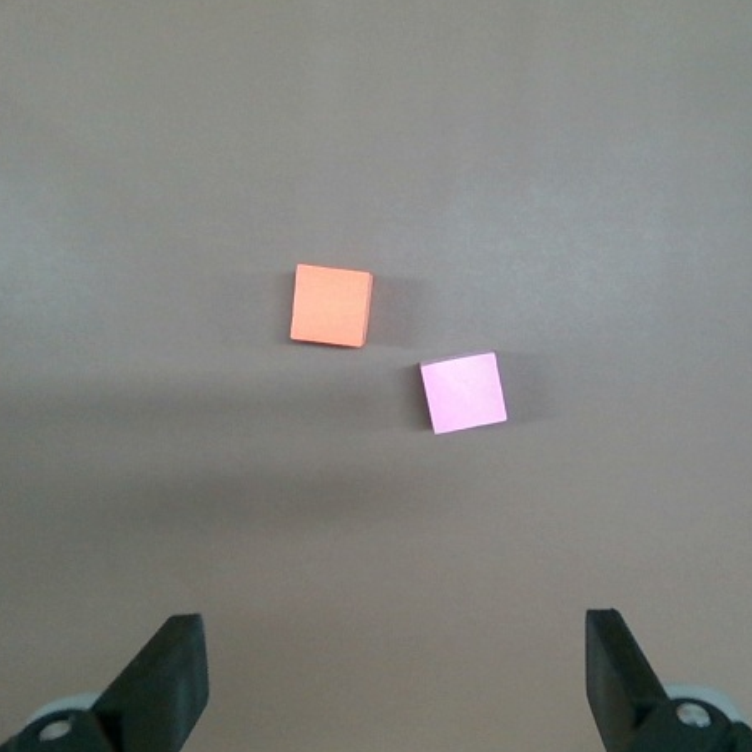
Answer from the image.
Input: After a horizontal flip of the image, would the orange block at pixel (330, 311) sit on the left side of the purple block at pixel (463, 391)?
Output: no
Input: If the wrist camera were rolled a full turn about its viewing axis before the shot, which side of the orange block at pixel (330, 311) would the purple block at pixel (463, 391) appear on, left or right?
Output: right
